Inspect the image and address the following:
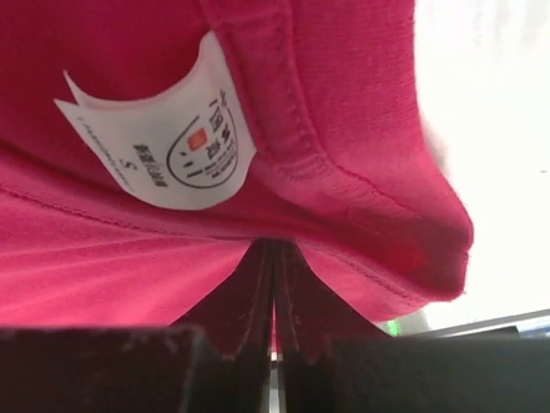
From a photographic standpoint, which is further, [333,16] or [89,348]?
[333,16]

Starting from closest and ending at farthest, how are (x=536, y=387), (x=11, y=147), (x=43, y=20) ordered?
(x=536, y=387) → (x=43, y=20) → (x=11, y=147)

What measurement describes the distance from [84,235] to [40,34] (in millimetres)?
63

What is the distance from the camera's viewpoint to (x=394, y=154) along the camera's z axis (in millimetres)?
125

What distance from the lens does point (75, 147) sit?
11.1 centimetres

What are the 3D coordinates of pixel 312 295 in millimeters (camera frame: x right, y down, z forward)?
(7, 17, 94)

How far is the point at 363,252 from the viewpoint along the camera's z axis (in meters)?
0.158

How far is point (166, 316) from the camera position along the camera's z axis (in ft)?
0.614

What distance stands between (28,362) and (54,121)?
84 mm

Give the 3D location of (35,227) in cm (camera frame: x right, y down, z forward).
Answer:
(-6.5, 0.6, 13.1)

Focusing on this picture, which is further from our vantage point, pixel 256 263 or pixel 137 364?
pixel 256 263

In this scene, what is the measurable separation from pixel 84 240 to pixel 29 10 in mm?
71

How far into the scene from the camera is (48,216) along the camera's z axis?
0.129 m

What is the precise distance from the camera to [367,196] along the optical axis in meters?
0.136

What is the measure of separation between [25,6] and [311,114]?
2.37 inches

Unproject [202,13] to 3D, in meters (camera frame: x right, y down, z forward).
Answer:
(-0.014, -0.036, 0.088)

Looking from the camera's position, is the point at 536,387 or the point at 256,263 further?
the point at 256,263

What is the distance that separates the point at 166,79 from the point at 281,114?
1.04 inches

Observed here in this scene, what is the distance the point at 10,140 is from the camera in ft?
0.351

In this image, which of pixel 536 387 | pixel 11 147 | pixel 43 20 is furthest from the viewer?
pixel 11 147

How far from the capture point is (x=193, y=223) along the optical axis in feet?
0.437

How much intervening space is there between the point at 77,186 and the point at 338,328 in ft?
0.246

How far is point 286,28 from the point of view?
0.091 meters
